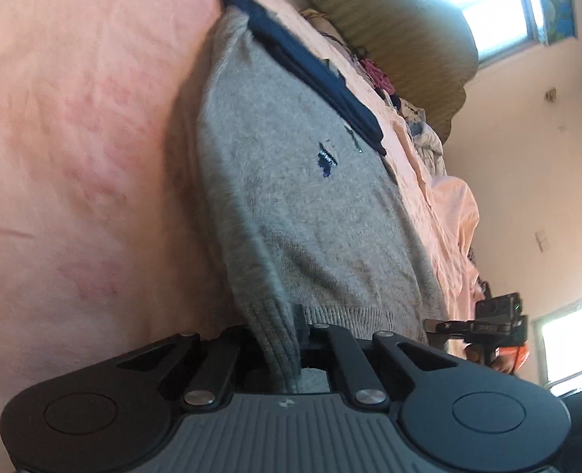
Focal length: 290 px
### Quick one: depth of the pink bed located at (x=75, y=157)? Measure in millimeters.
About 97 millimeters.

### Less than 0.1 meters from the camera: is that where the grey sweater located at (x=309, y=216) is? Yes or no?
No

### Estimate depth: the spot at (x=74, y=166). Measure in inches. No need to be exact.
4 inches, roughly.

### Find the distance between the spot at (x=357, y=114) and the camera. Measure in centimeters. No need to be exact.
About 47 centimeters.

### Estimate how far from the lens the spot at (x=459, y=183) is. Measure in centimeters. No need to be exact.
97 centimeters or so.

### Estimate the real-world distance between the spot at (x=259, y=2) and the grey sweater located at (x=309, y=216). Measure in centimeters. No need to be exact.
~44 centimeters

